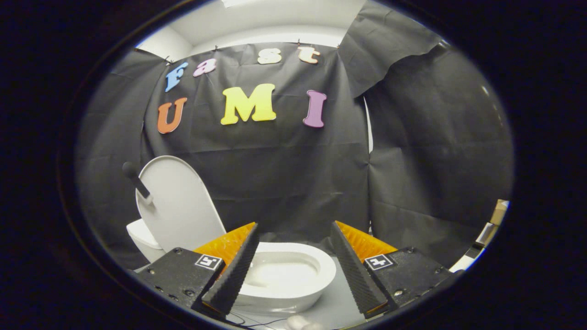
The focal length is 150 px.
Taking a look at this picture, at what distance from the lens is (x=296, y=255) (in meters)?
0.466

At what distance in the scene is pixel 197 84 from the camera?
2.631 ft

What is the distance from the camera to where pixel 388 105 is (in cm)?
65.1

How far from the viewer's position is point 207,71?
0.780 metres

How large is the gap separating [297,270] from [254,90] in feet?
3.888

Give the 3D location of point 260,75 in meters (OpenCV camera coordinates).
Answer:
(-0.272, -0.770, 0.857)

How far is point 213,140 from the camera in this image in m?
0.901

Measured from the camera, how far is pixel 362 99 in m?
0.879

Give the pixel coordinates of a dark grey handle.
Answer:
(136, 182)

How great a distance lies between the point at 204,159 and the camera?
91.0 centimetres

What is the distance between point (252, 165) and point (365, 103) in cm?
92.8

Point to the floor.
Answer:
(337,307)

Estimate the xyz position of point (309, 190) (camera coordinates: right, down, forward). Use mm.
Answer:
(81, 195, 1027)

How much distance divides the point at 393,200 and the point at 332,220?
1.599 feet

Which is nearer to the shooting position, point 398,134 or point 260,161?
point 398,134

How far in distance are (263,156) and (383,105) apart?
0.851 meters

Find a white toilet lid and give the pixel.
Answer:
(177,206)

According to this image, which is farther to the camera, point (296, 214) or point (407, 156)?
point (296, 214)

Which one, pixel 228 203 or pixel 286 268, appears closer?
pixel 286 268

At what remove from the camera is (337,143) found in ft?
3.258
